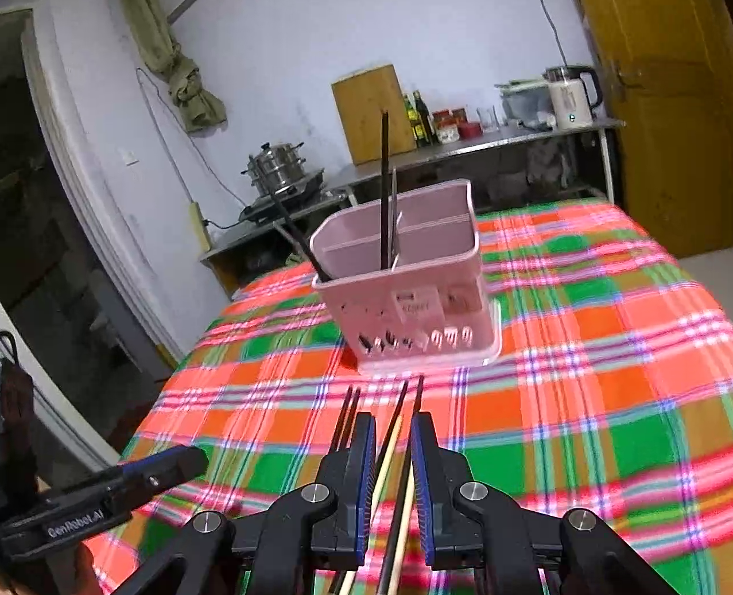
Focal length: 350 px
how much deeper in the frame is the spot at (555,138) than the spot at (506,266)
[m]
0.90 metres.
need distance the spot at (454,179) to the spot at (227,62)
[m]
1.32 metres.
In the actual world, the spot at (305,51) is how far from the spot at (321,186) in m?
0.72 metres.
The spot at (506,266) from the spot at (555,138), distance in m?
1.31 metres.
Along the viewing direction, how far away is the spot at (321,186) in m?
1.58 metres.
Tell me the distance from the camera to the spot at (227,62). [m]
1.43 metres.
